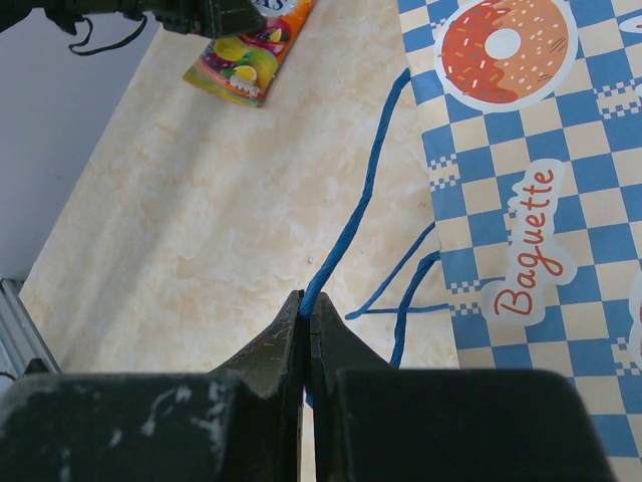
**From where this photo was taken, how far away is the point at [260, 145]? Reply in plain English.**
The z-distance from the camera to the point at [260, 145] is 45.9 cm.

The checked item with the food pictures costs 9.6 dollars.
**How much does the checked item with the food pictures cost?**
It costs 9.6 dollars.

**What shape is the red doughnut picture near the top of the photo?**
A round ring

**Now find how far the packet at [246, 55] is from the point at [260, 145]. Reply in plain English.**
The 3D distance between the point at [260, 145] and the packet at [246, 55] comes to 10.6 cm.

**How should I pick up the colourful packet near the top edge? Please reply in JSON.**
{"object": "colourful packet", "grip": "gently by an edge", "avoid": "squeezing it hard or puncturing it"}

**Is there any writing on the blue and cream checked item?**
Yes, there is.

